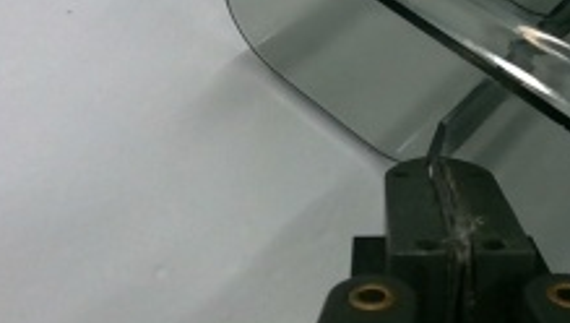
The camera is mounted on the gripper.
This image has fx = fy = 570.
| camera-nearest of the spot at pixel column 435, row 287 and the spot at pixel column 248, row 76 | The spot at pixel column 435, row 287. |
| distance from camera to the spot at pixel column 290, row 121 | 5.3 inches. |
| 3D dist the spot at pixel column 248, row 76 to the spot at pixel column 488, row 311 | 3.6 inches. |
